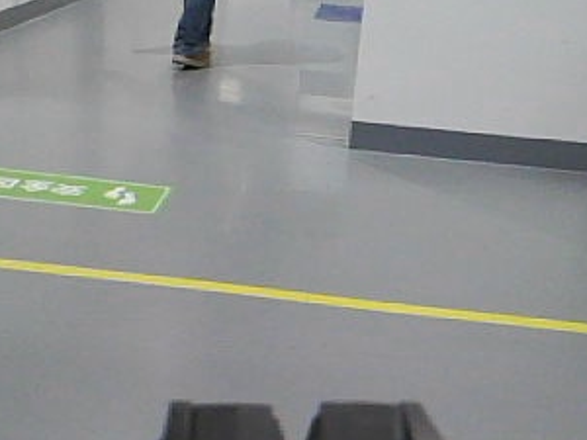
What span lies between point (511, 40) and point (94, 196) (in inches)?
62.49

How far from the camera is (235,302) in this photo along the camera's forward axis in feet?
7.39

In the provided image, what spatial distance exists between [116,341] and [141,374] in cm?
15.1

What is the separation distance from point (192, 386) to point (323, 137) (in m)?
1.97

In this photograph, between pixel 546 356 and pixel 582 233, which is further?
pixel 582 233

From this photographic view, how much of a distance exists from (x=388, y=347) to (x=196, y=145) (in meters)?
1.57

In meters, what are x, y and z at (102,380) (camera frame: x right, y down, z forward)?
(-0.368, 0.311, 1.876)

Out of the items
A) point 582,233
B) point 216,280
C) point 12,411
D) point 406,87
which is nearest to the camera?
point 12,411

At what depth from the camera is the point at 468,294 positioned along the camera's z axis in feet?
7.89

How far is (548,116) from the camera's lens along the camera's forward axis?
138.43 inches

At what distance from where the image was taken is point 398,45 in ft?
11.42

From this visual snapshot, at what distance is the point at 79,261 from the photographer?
7.921 feet

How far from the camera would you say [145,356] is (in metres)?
1.98

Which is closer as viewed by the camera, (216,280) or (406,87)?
(216,280)

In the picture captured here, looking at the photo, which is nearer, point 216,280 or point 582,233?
point 216,280

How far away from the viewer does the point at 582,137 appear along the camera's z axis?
11.591 feet

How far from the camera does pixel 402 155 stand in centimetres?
356.9

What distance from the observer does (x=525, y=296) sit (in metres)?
2.42

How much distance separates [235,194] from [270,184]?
17.1 cm

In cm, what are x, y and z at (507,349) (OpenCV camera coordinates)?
(47.4, 28.6, 213.5)

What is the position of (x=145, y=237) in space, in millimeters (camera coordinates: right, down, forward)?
(-397, 48, 2604)

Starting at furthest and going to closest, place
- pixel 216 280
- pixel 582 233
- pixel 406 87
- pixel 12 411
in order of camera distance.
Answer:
pixel 406 87, pixel 582 233, pixel 216 280, pixel 12 411

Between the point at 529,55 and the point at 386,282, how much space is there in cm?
140.3
